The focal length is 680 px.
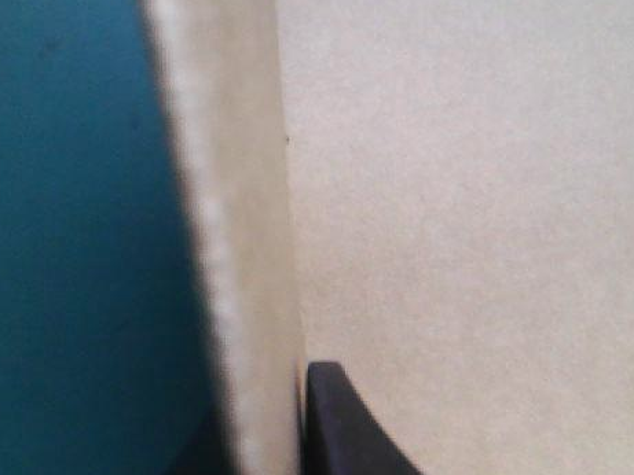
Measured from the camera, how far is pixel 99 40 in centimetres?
20.3

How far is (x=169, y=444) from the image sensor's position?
230mm

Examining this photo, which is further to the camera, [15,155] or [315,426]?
[15,155]

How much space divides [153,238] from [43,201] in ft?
0.119

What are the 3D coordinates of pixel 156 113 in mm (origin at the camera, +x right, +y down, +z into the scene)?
(-50, -39, 208)

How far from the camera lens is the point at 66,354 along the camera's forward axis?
22.2cm

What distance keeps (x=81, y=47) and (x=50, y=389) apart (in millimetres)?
112

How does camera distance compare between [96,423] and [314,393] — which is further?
[96,423]

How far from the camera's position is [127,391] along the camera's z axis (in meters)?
0.225

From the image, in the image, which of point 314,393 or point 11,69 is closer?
point 314,393

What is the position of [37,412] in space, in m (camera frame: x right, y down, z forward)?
(-0.094, 0.059, 0.225)

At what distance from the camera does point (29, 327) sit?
220 mm

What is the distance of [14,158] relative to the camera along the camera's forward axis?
20.9 centimetres

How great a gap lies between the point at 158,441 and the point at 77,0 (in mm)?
144

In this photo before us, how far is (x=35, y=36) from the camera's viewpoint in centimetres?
20.2

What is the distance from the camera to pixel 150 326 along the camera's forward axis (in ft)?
0.726

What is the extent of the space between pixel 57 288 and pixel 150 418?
5.3 cm

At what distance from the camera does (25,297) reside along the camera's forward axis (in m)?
0.217

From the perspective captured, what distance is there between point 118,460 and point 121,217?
8.4cm

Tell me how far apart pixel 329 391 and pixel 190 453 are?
0.025 m

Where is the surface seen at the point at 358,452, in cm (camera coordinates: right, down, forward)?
(0.5, 2.7, 8.6)
